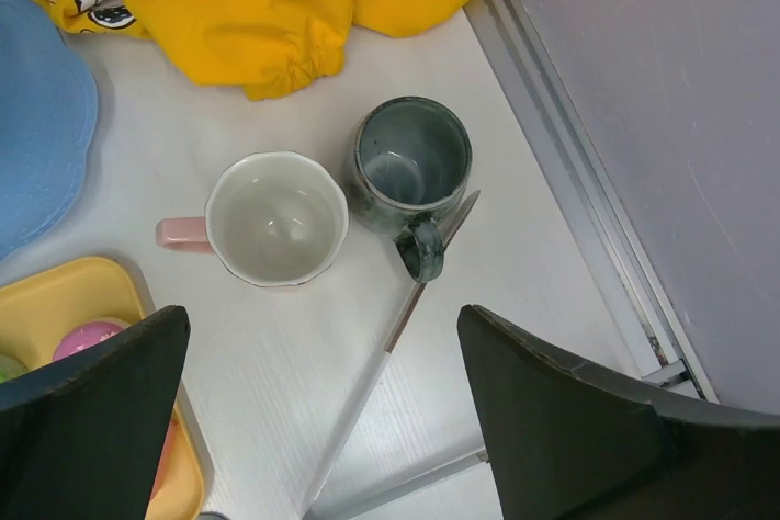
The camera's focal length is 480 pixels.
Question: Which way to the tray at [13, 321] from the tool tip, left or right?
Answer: left

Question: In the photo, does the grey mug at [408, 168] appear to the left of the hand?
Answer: no

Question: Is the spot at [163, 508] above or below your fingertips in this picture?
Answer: below

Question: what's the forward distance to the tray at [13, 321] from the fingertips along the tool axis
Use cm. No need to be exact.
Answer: approximately 11 cm

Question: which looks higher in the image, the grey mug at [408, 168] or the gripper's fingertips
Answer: the grey mug at [408, 168]

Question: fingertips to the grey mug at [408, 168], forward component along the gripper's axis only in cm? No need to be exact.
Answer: approximately 23 cm

